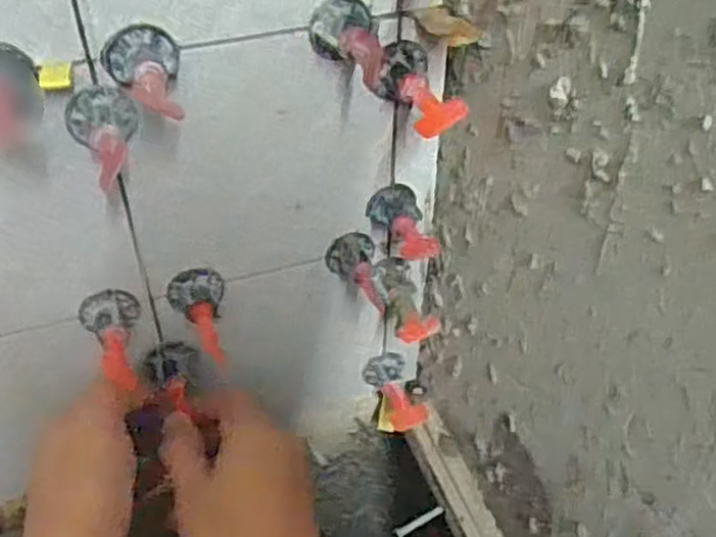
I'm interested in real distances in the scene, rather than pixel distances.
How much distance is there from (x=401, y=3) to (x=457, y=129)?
0.252 ft

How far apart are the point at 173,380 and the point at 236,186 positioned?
13.0 centimetres

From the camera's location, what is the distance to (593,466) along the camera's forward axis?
355 millimetres

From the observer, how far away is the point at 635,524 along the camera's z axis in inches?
13.05

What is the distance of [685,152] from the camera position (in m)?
0.247

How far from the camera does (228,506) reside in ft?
1.220

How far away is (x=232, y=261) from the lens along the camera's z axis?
0.439m

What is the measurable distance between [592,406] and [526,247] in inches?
3.23

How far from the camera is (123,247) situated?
16.02 inches

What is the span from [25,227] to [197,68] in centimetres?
12.2

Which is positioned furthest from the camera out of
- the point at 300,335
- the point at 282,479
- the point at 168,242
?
the point at 300,335

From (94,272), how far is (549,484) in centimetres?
27.7

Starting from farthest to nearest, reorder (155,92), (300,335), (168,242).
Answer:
1. (300,335)
2. (168,242)
3. (155,92)

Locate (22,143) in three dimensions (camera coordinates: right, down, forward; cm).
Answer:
(-15.5, -5.8, 34.5)

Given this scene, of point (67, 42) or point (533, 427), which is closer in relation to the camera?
point (67, 42)

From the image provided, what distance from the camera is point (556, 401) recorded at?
1.238ft

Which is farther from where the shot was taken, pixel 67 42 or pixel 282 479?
pixel 282 479

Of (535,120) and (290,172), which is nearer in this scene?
(535,120)

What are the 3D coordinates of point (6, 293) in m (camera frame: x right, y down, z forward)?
(-0.190, 0.014, 0.403)

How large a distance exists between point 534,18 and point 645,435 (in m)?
0.181

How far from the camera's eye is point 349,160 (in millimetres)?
422

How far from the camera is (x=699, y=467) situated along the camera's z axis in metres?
0.280

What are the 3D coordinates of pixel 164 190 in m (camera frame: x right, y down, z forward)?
(-0.102, -0.041, 0.392)
